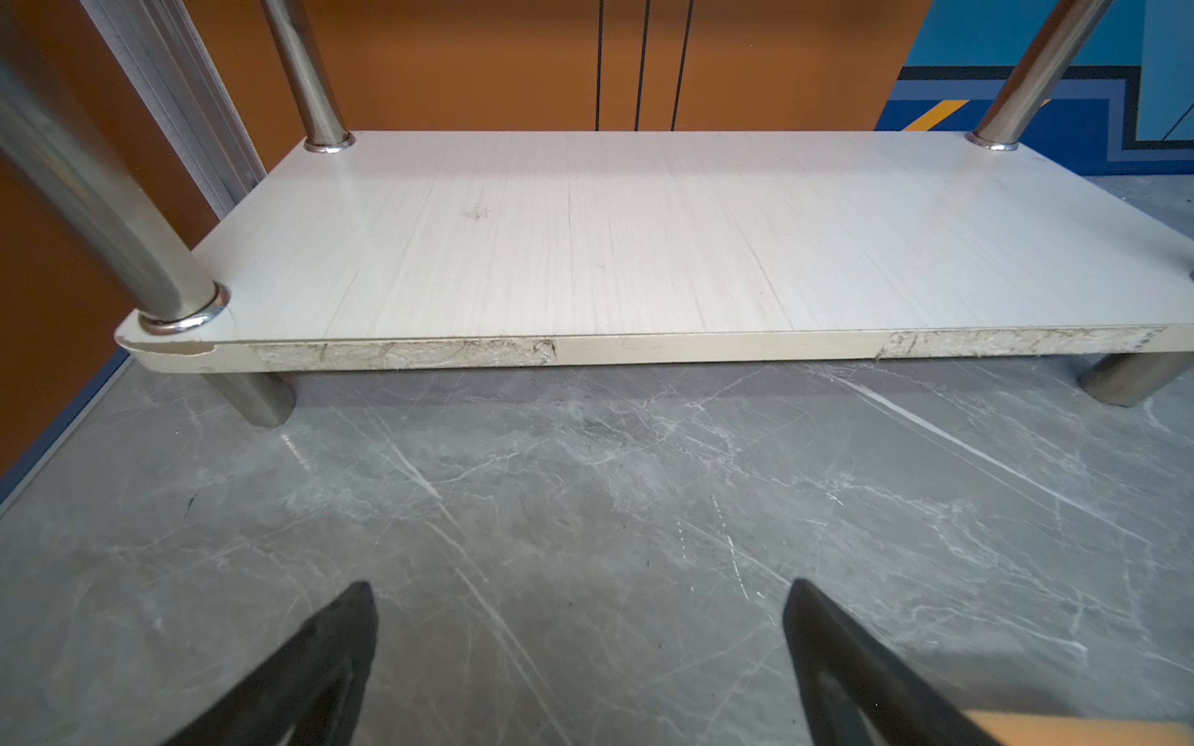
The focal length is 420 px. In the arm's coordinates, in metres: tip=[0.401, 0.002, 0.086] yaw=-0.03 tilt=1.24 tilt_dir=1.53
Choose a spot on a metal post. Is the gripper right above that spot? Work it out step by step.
Metal post: pixel (1063, 35)
Going straight down, the gripper lands at: (575, 680)
Error right in the image ≈ 0.280 m
Error up in the image ≈ 0.262 m
Image right, in the arm's axes = (cos(yaw), sin(yaw)) = (cos(-0.03), sin(-0.03)) = (1.000, -0.030)
Image up, in the arm's axes = (-sin(yaw), cos(yaw)) = (0.030, 1.000)
Move = error right · image right + error up · image up = 0.280 · (1.000, -0.030) + 0.262 · (0.030, 1.000) = (0.288, 0.254) m
Goal = tip + move = (0.401, 0.002) + (0.288, 0.254) = (0.689, 0.256) m
Distance to move = √(0.288² + 0.254²) = 0.384 m
Lined up (within 0.02 m)? 0.384 ≥ 0.02, so no
